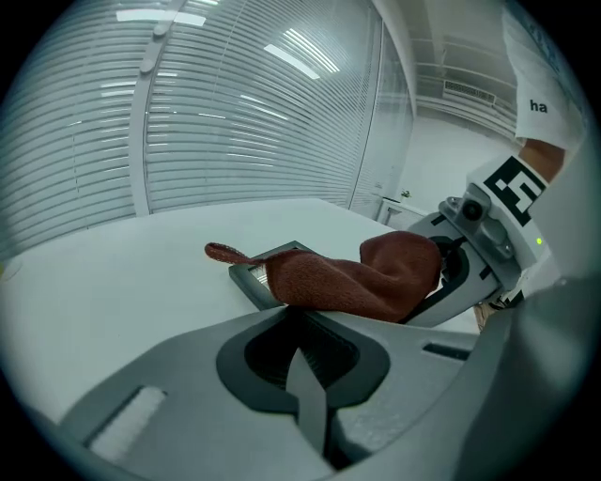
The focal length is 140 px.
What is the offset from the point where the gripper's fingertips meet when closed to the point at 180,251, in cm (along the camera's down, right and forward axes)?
(-3.4, -18.6, 6.2)

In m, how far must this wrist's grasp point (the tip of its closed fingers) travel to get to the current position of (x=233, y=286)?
0.095

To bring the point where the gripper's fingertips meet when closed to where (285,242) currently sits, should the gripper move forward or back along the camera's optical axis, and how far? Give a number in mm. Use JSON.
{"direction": "forward", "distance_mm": 148}

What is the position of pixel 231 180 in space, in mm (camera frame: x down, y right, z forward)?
(-178, -215, 394)

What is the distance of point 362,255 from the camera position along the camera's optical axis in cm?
13.0

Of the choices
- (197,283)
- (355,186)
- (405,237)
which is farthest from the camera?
(355,186)

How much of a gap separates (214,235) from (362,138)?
0.972 meters

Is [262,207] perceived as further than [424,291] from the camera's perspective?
Yes

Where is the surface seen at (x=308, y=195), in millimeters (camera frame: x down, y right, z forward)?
(-202, 34, 656)

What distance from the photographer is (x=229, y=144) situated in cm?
33.6

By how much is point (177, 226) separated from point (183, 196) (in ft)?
0.502

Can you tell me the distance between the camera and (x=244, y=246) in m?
0.220

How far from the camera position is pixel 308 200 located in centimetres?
61.3

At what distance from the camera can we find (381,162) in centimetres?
114.7

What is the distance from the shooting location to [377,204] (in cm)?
158.3

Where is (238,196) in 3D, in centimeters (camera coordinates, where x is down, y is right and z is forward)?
(-13.6, -20.7, 43.1)

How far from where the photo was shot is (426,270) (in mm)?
90

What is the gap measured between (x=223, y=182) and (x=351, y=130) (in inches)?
28.19

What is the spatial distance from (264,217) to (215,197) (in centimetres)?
18.4

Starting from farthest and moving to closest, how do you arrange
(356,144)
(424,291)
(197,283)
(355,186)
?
(355,186), (356,144), (197,283), (424,291)

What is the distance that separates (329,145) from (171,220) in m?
0.673

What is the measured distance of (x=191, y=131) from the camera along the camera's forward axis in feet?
0.820

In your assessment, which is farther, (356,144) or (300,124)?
(356,144)

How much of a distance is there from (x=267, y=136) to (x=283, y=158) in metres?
0.099

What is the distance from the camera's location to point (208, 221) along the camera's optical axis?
0.268 metres

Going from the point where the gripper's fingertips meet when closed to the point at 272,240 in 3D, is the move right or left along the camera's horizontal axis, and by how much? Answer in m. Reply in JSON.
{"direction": "left", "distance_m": 0.061}

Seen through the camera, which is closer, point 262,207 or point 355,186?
point 262,207
